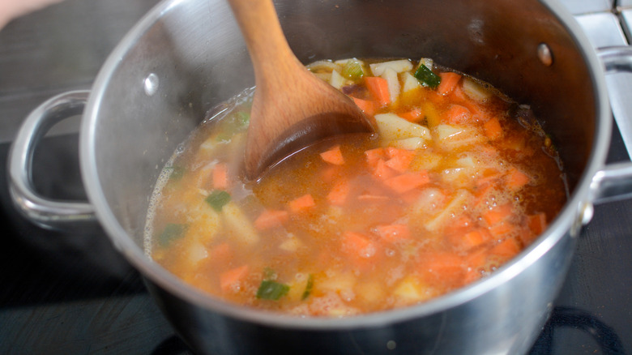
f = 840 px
Query: How much jaw opening does the diced potato at (399,128) require? [inches]
Result: About 0.5 inches.
Query: Can you estimate how far the diced potato at (399,128) is from the diced carrot at (407,181)? [inches]
Result: About 1.7 inches.
Query: The diced carrot at (407,181) and the pot side handle at (24,162): which one is nearer to the camera?
Result: The pot side handle.
Query: Longest visible extent of the diced carrot at (407,181)? [inches]
Result: About 0.9 inches.
